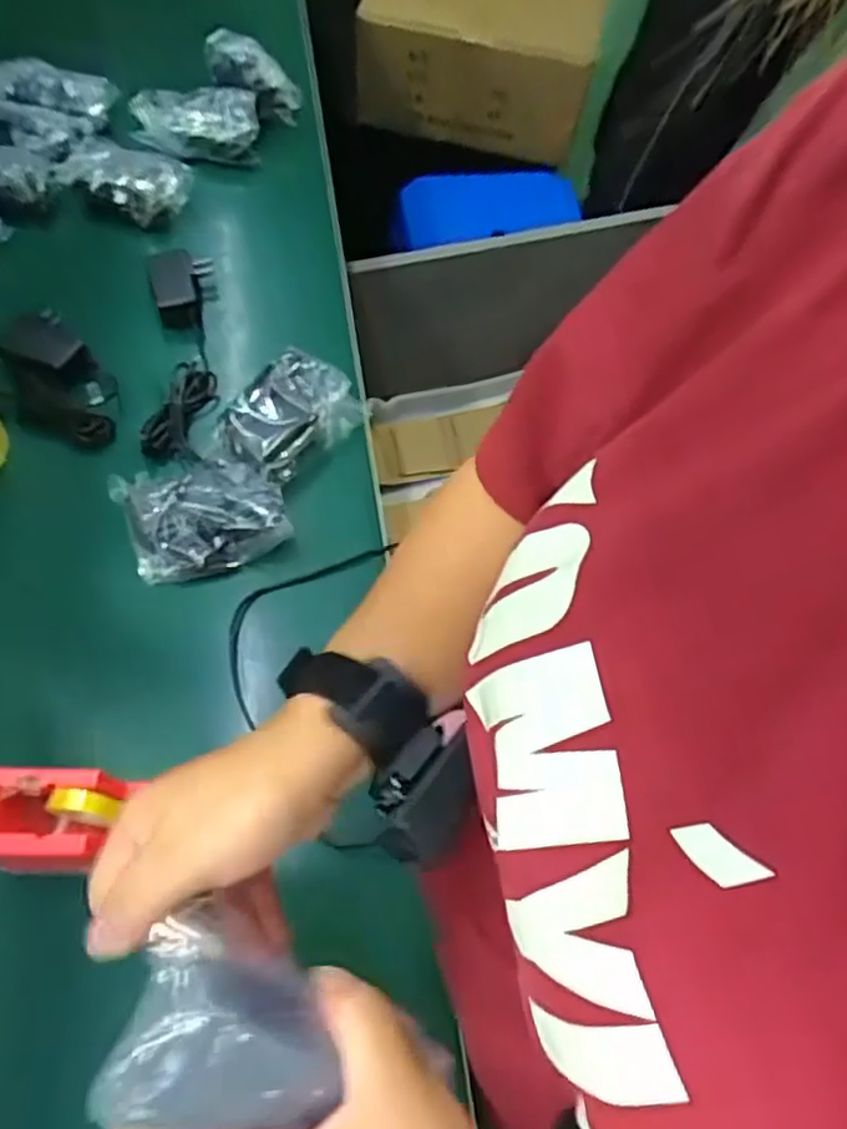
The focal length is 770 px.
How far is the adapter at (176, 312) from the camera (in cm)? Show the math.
Edge pixels: (183, 249), (175, 458)
Physical size ~ 18.8 cm
Apparent size = sqrt((183 - 175)**2 + (458 - 249)**2) = 209 px
Distance from the camera = focal length * physical size / apparent size = 770 * 18.8 / 209 = 69.3 cm
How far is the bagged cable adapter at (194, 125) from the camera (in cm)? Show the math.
Edge pixels: (129, 113), (260, 123)
Physical size ~ 13.7 cm
Apparent size = sqrt((260 - 129)**2 + (123 - 113)**2) = 131 px
Distance from the camera = focal length * physical size / apparent size = 770 * 13.7 / 131 = 80.5 cm
